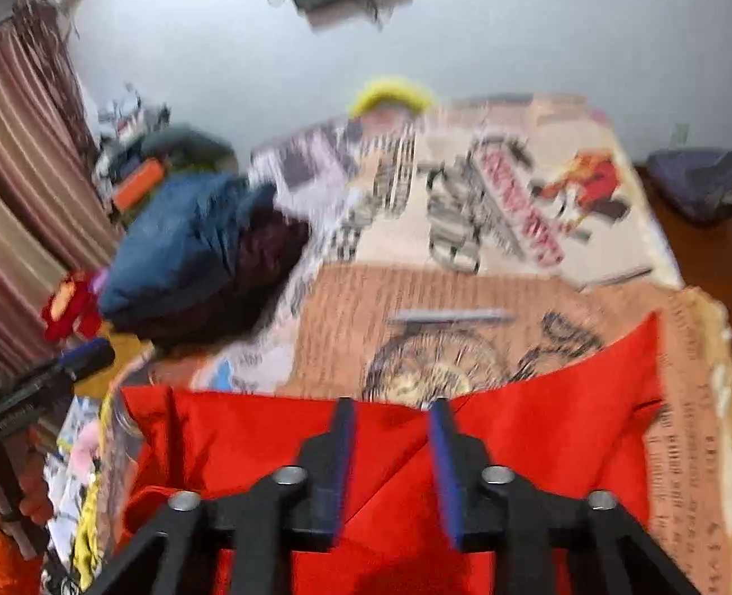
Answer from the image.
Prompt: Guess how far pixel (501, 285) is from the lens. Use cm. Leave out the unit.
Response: 34.8

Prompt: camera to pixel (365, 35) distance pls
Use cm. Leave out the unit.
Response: 107.0

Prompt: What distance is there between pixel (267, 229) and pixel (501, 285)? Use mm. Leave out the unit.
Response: 296

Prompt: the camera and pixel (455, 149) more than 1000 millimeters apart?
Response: Nope

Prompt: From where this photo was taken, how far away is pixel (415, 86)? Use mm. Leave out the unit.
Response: 1199

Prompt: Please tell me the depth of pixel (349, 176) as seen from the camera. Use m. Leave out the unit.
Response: 0.630

